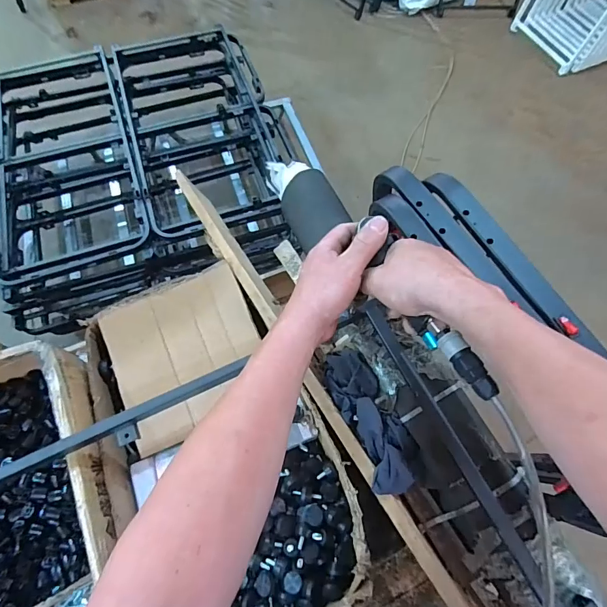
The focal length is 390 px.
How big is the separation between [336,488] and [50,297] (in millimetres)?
1233

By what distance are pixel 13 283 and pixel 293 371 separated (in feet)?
4.01

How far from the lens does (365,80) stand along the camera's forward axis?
2.10 m

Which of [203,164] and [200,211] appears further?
[203,164]

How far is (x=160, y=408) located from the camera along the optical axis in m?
0.57

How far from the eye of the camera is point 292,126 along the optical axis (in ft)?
6.33

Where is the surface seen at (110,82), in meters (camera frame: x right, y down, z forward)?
(-0.772, -0.884, 1.580)

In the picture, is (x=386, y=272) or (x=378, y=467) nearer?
(x=386, y=272)

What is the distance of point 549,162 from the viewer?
173.2 centimetres

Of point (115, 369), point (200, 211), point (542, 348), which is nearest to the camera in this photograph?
point (542, 348)

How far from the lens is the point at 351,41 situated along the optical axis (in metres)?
2.16

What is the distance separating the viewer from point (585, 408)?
266mm

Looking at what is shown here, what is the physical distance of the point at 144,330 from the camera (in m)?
0.70

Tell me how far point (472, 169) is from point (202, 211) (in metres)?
1.59

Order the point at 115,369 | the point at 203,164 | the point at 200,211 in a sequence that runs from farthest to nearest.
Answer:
the point at 203,164
the point at 200,211
the point at 115,369

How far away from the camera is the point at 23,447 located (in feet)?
2.16

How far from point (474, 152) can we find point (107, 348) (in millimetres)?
1867

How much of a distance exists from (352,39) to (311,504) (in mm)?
2377

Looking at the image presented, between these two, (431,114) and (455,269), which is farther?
(431,114)

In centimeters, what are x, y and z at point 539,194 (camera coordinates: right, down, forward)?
(103.7, -47.8, 173.5)

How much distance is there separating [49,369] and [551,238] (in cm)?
186.4

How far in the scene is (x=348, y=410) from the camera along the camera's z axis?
0.60 metres

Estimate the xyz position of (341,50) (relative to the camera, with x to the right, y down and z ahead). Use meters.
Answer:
(0.207, -1.392, 2.173)
